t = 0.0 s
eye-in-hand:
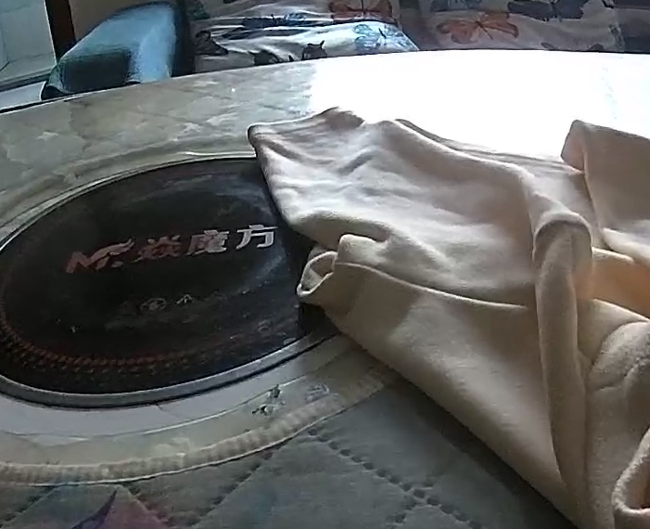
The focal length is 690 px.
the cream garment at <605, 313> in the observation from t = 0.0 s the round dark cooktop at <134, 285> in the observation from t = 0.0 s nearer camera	The cream garment
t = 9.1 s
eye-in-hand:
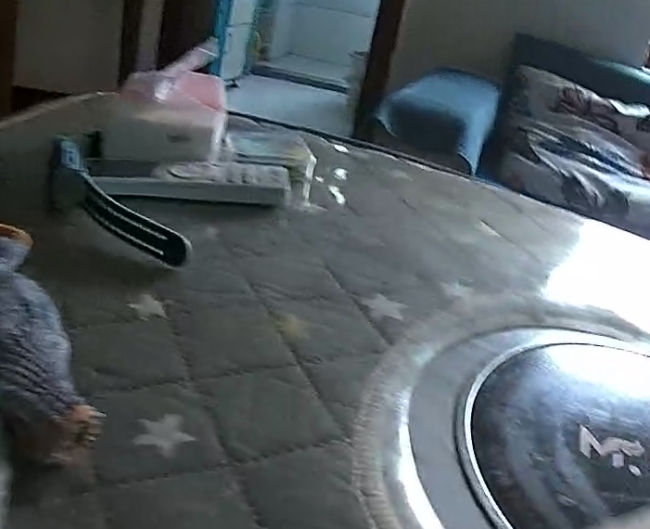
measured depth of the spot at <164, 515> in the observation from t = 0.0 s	0.201 meters
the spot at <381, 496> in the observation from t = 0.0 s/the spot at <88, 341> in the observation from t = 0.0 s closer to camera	The spot at <381, 496> in the observation from t = 0.0 s
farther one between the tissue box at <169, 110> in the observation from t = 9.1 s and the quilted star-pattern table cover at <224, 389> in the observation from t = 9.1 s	The tissue box
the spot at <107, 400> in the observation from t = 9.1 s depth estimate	0.279 meters
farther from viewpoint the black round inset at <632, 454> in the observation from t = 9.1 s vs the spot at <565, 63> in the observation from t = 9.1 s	The spot at <565, 63> in the observation from t = 9.1 s
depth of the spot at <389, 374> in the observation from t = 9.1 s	0.334 meters
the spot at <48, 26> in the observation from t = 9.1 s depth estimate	2.387 meters
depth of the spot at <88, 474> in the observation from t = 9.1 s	0.238 meters
